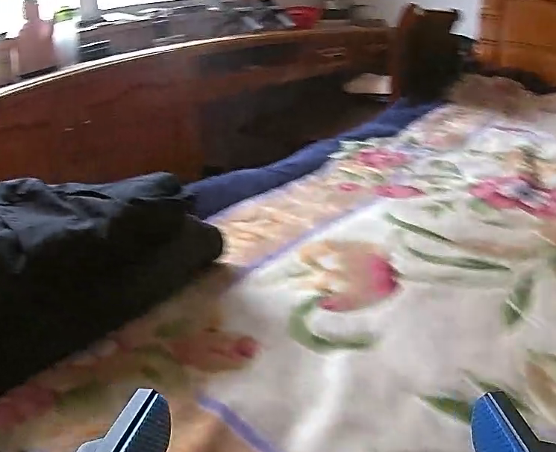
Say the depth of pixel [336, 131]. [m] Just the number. 1.45
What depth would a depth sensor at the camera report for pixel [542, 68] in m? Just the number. 1.53
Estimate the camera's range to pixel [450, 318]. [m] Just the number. 0.45
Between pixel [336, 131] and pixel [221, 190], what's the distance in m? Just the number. 0.77
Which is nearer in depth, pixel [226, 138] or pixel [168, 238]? pixel [168, 238]
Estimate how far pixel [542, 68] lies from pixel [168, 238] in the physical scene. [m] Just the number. 1.66
